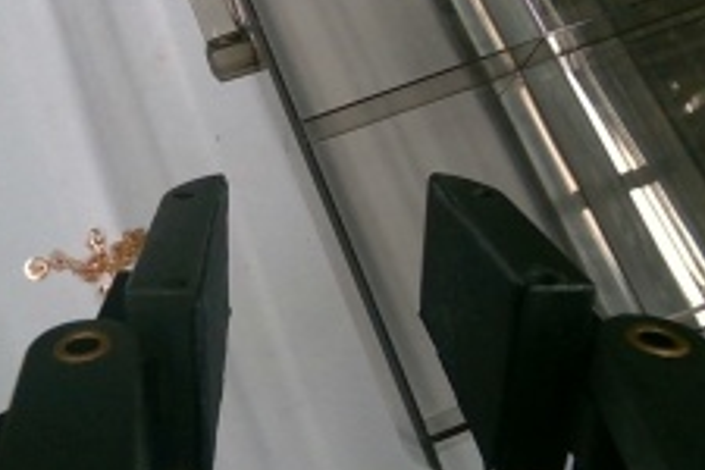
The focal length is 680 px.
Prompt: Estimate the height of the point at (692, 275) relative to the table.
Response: About 5.0 centimeters

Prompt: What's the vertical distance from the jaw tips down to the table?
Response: About 11.4 centimeters

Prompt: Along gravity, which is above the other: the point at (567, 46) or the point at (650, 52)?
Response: The point at (650, 52)

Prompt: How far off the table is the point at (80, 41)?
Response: About 0.0 centimeters

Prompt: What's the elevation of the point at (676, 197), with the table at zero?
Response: About 5.8 centimeters

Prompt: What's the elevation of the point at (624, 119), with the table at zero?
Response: About 5.5 centimeters

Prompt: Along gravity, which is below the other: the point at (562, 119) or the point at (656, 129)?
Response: The point at (562, 119)

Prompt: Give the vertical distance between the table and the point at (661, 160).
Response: About 5.9 centimeters

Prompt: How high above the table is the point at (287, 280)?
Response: About 0.0 centimeters

